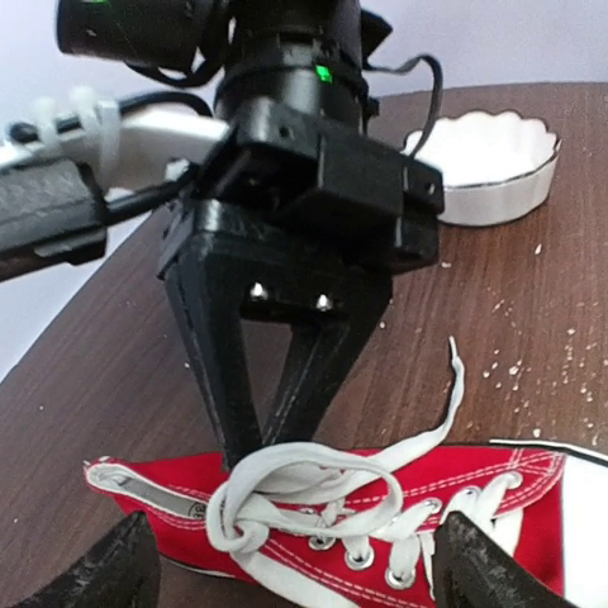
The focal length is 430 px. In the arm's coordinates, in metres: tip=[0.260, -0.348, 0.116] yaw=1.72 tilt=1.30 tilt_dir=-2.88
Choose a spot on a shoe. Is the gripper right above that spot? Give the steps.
Shoe: pixel (321, 525)
Where the gripper would land: (352, 579)
Error right in the image: about -0.007 m
Error up in the image: about 0.019 m
Image right, in the arm's axes = (cos(yaw), sin(yaw)) = (cos(1.72), sin(1.72)) = (-0.149, 0.989)
Image up, in the arm's axes = (-sin(yaw), cos(yaw)) = (-0.989, -0.149)
Move = error right * image right + error up * image up = -0.007 * (-0.149, 0.989) + 0.019 * (-0.989, -0.149) = (-0.018, -0.010) m
New position = tip + move = (0.260, -0.348) + (-0.018, -0.010) = (0.242, -0.358) m
Length of the move = sqrt((-0.018)^2 + (-0.010)^2) = 0.021 m
Lined up (within 0.02 m)? 0.021 >= 0.02, so no
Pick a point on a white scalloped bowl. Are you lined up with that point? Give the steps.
White scalloped bowl: pixel (495, 158)
Where the gripper would land: (352, 579)
Error right in the image: about 0.161 m
Error up in the image: about 0.313 m
Image right, in the arm's axes = (cos(yaw), sin(yaw)) = (cos(1.72), sin(1.72)) = (-0.149, 0.989)
Image up, in the arm's axes = (-sin(yaw), cos(yaw)) = (-0.989, -0.149)
Move = error right * image right + error up * image up = 0.161 * (-0.149, 0.989) + 0.313 * (-0.989, -0.149) = (-0.334, 0.113) m
New position = tip + move = (0.260, -0.348) + (-0.334, 0.113) = (-0.074, -0.235) m
Length of the move = sqrt((-0.334)^2 + 0.113^2) = 0.353 m
Lined up (within 0.02 m)? 0.353 >= 0.02, so no
